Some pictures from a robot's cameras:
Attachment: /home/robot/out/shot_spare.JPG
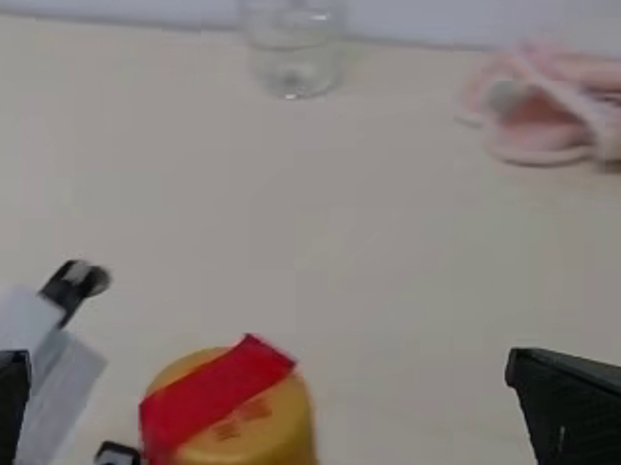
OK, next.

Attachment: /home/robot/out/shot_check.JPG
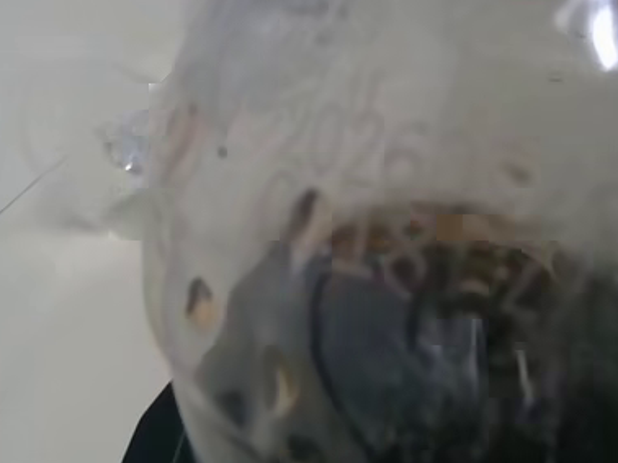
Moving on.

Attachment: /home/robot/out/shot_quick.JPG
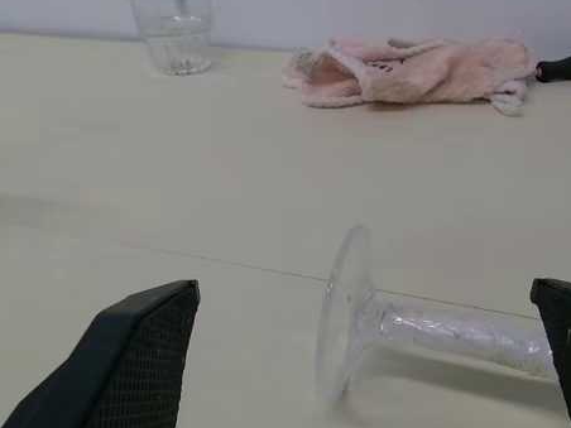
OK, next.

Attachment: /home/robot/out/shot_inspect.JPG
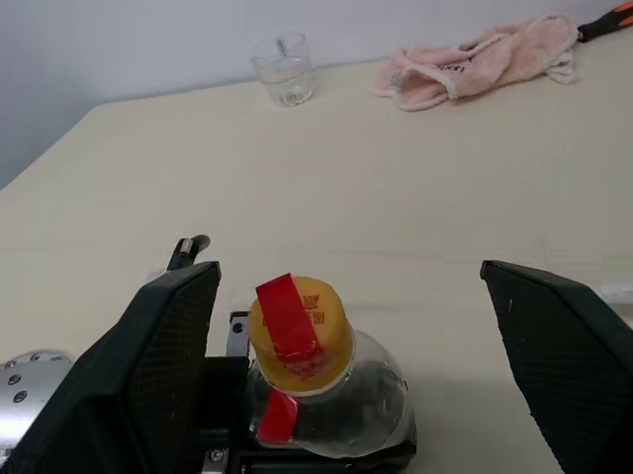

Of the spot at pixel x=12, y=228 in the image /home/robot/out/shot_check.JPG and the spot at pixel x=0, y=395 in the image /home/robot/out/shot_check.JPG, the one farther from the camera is the spot at pixel x=12, y=228 in the image /home/robot/out/shot_check.JPG.
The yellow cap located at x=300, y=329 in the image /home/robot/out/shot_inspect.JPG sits 10 cm from the camera.
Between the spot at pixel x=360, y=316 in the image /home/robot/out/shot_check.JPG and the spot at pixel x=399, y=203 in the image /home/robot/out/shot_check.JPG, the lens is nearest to the spot at pixel x=360, y=316 in the image /home/robot/out/shot_check.JPG.
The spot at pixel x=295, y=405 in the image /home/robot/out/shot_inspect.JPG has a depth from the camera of 12 cm.
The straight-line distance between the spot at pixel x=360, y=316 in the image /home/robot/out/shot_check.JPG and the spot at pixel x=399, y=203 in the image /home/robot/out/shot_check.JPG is 6 cm.
